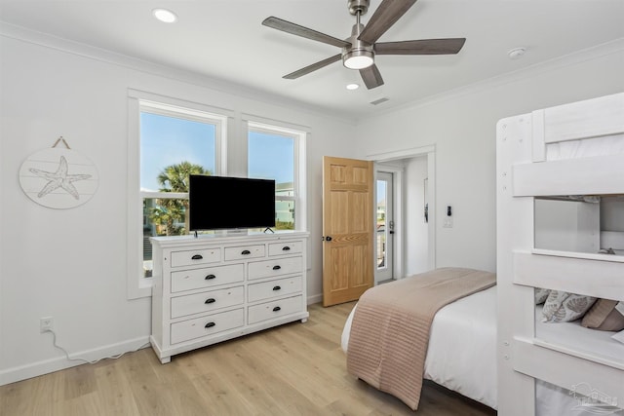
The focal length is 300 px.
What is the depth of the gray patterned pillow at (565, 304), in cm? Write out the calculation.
Opposite edges: (541, 320), (596, 299)
Real size ~ 30.9 cm
Size in pixels = sqrt((596 - 541)**2 + (320 - 299)**2) = 59 px
Distance = focal length * real size / size in pixels = 300 * 30.9 / 59 = 157.1 cm
